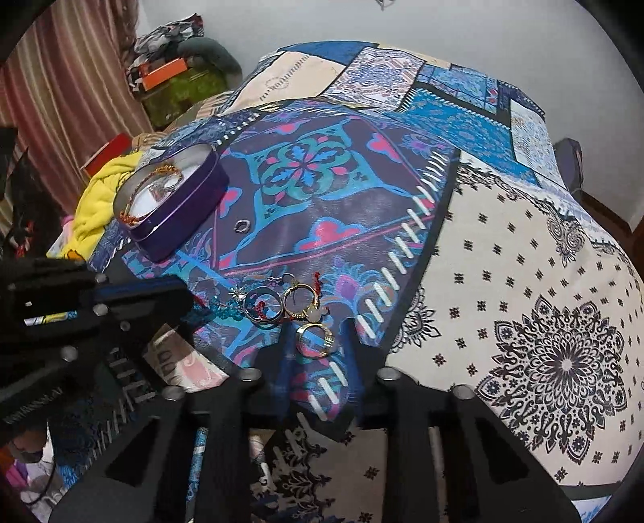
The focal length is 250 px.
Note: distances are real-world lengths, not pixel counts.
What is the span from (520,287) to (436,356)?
0.244 ft

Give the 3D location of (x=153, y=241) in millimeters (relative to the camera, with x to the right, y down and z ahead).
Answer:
(-105, -16, 138)

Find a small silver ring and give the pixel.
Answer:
(243, 226)

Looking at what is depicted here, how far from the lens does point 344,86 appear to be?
0.423 m

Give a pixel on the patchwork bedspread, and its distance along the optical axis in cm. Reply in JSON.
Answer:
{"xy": [523, 282], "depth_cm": 11.4}

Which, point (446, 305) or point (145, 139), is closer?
point (446, 305)

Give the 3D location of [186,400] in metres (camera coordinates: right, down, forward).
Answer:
(-0.040, 0.043, 0.063)

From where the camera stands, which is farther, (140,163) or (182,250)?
(140,163)

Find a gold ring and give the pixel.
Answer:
(316,341)

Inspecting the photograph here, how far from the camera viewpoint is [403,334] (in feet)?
0.387

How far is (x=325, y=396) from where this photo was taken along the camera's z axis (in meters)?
0.099

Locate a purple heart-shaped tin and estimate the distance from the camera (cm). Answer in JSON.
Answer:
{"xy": [189, 205], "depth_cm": 15.0}

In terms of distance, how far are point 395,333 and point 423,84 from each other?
0.529m

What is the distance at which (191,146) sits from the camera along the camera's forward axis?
0.176m

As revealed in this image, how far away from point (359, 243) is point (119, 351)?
159mm

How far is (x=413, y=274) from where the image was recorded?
131 mm

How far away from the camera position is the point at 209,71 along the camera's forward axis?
111.7 cm

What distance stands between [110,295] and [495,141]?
520mm

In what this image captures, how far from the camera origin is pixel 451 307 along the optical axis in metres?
0.122

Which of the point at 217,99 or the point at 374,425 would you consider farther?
the point at 217,99

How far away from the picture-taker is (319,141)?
180mm
